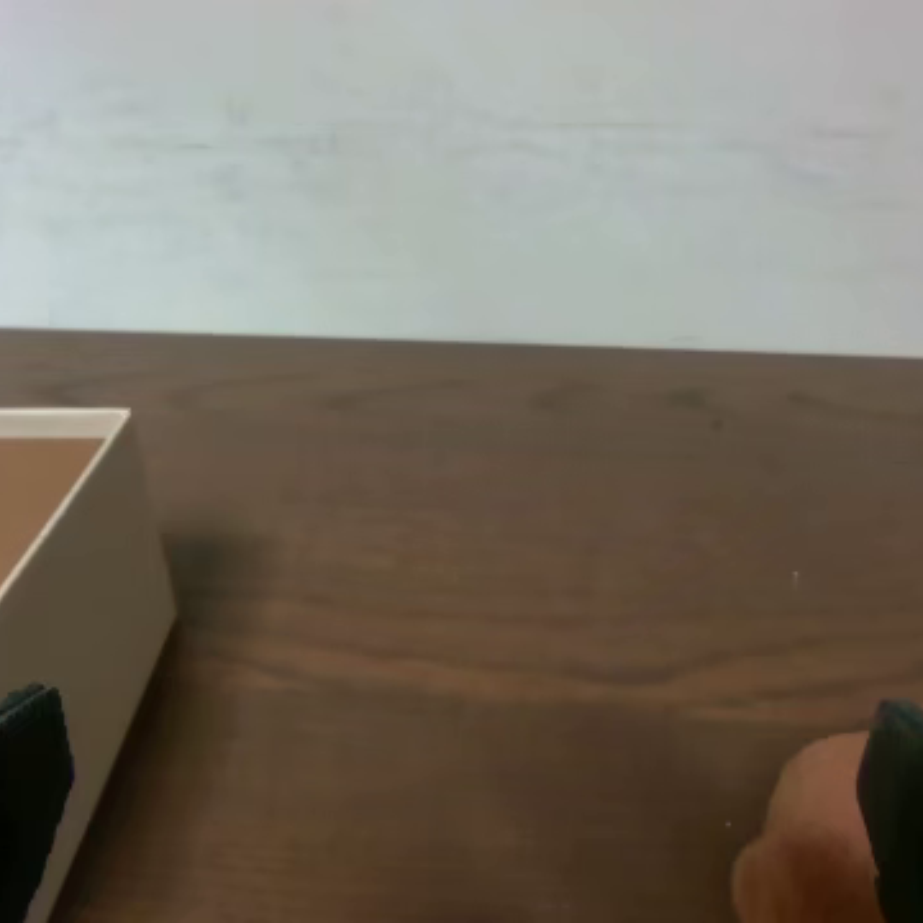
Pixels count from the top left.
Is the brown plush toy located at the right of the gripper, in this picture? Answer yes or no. Yes.
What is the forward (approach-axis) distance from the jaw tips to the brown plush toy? 3.0 inches.
